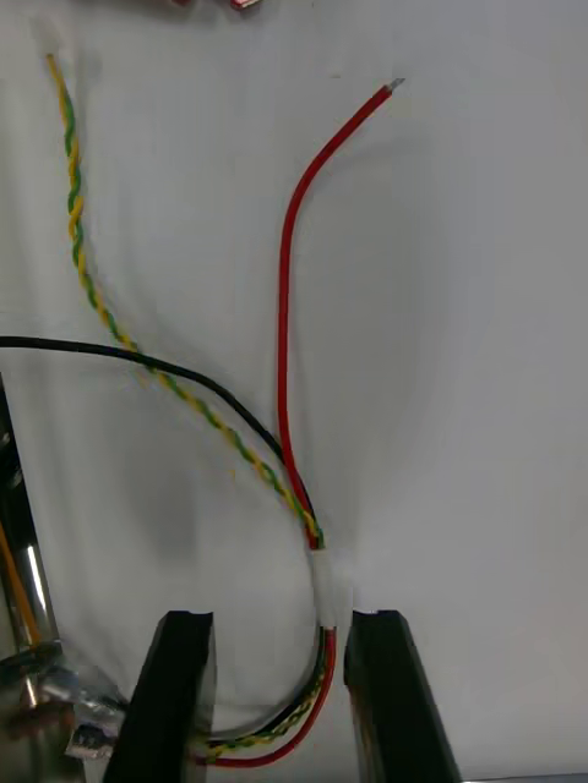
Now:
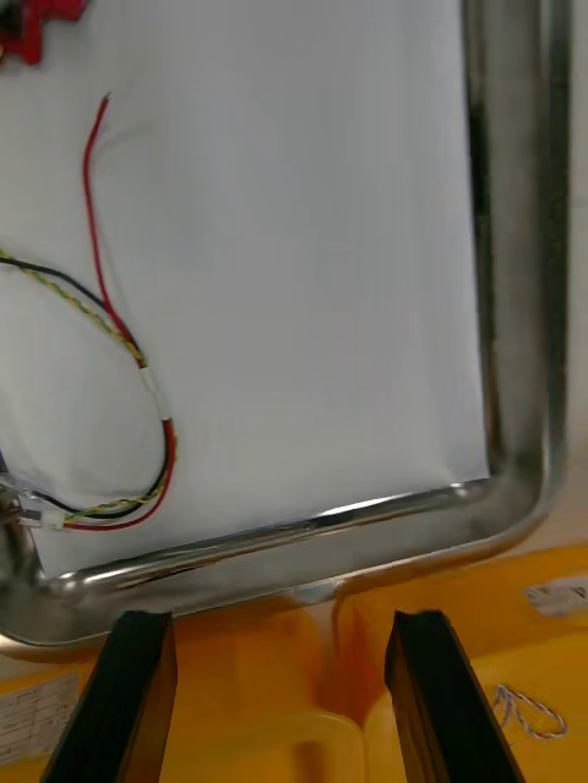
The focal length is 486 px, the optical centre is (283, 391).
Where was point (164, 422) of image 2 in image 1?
[325, 631]
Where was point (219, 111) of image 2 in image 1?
[554, 138]
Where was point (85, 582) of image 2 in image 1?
out of view
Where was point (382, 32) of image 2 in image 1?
out of view
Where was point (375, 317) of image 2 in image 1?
out of view
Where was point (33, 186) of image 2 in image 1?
[195, 230]
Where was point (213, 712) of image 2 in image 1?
out of view
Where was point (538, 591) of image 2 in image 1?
out of view
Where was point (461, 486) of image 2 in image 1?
out of view
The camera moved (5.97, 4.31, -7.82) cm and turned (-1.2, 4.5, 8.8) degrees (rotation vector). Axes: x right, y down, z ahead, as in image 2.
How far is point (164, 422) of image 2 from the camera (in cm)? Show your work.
Match in image 1: (325, 631)
Lens distortion: small
Corrected for the turn = (325, 631) rotated by (1.2, -4.5, -8.8) degrees = (321, 611)
Parallax in y = 611 - 422 = 189 px
Pixels from centre = 611 - 391 = 220 px
Depth = (focal length * move down - pixels from centre * move ahead) / parallax = (486 * 4.31 - 220 * (-7.82)) / 189 = (2094.66 - (-1720.4)) / 189 = 3815.06 / 189 = 20.2 cm
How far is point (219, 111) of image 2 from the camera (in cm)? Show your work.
Match in image 1: (554, 138)
Lens distortion: small
Corrected for the turn = (554, 138) rotated by (1.2, -4.5, -8.8) degrees = (468, 100)
Parallax in x = 468 - 219 = 249 px
Pixels from centre = 468 - 283 = 185 px
Depth = (focal length * move right - pixels from centre * move ahead) / parallax = (486 * 5.97 - 185 * (-7.82)) / 249 = (2901.42 - (-1446.7)) / 249 = 4348.12 / 249 = 17.5 cm
